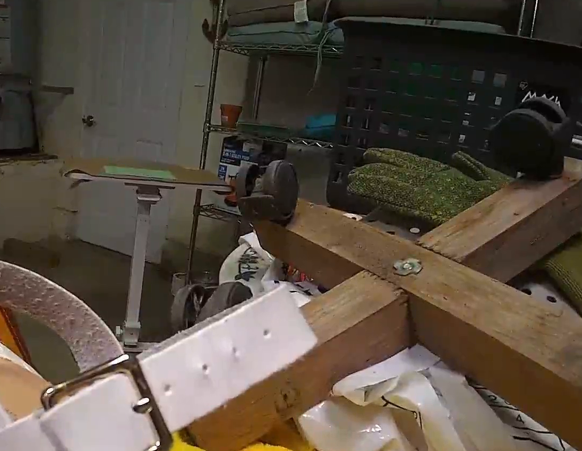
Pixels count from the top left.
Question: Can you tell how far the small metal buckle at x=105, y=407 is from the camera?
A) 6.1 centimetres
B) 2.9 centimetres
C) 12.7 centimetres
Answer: C

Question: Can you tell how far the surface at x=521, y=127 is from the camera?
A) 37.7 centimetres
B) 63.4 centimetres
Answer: A

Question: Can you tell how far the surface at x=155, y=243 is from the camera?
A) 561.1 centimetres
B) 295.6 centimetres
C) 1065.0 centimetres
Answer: B

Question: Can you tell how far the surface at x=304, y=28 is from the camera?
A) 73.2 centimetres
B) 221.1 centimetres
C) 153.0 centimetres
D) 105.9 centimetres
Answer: B

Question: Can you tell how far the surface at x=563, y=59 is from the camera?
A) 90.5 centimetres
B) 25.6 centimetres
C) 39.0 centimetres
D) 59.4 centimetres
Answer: D

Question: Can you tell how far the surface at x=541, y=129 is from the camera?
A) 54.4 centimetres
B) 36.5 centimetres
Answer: B

